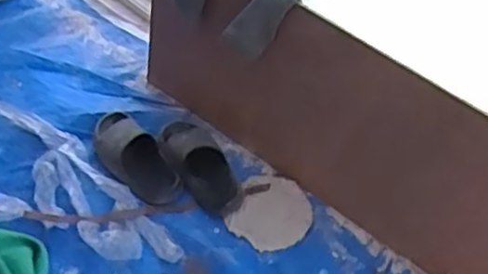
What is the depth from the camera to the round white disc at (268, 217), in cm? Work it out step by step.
Edges: (224, 217), (313, 217)
Actual span across the view ≈ 20.2 cm
Span in pixels = 313 - 224 = 89 px
Focal length ≈ 690 px
Depth = focal length · actual span / span in pixels = 690 · 20.2 / 89 = 156.6 cm
